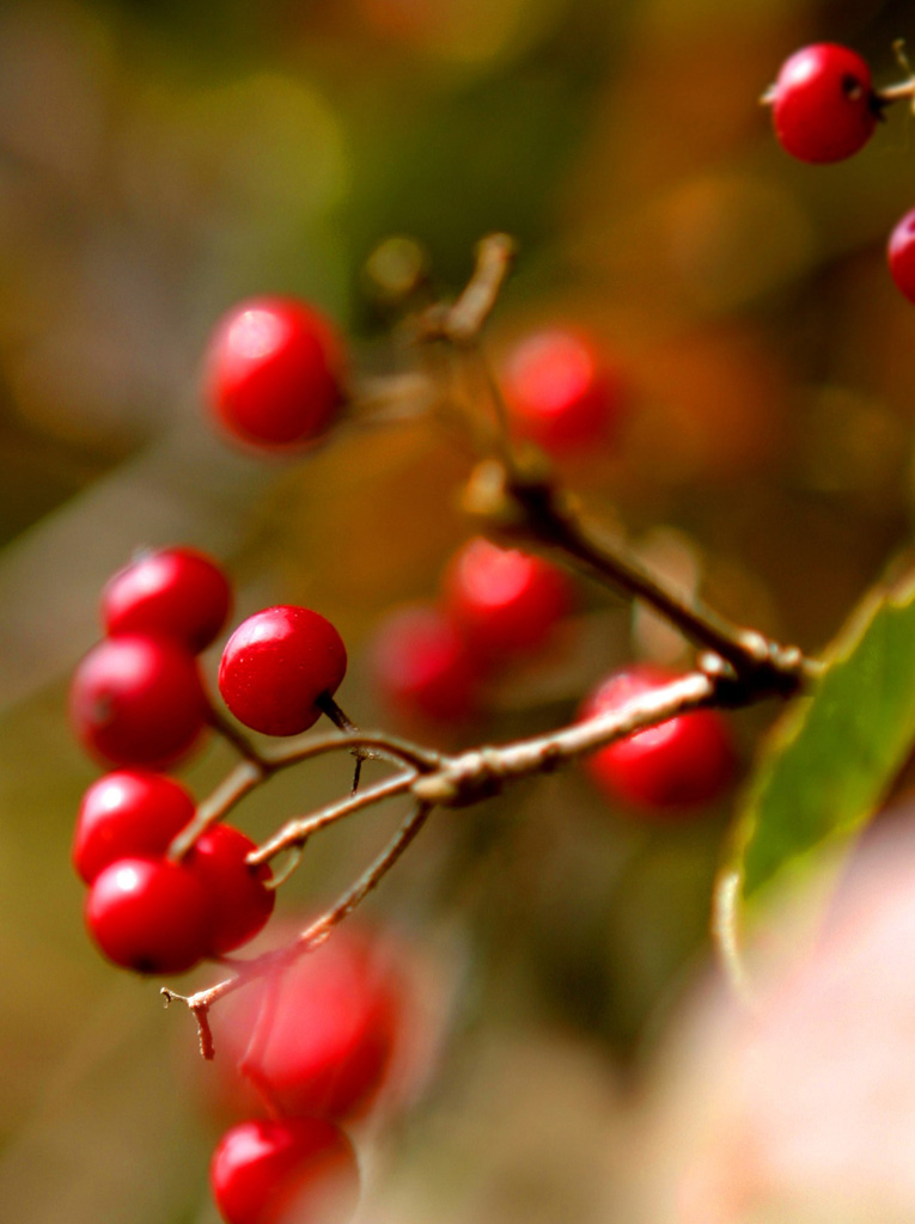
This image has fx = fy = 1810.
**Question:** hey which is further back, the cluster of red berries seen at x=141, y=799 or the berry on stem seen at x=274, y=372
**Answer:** The berry on stem is further away.

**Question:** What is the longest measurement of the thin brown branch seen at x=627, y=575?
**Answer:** About 21 millimeters.

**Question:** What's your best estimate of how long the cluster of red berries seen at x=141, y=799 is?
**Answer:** Somewhere around 23 millimeters.

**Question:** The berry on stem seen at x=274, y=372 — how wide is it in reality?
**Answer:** 9 millimeters or so.

